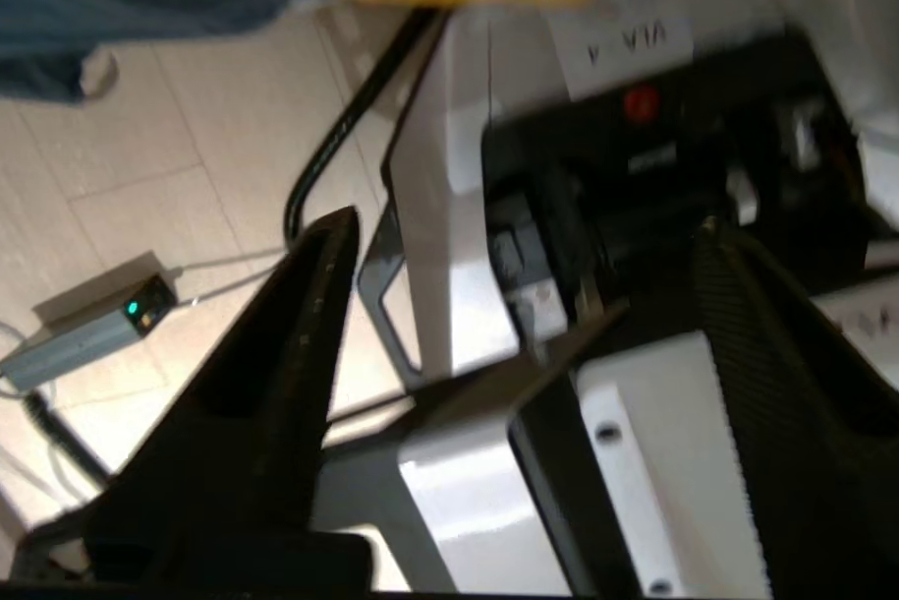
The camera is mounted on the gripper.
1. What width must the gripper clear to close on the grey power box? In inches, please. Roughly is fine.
3 in
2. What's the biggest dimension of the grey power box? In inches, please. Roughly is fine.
12 in
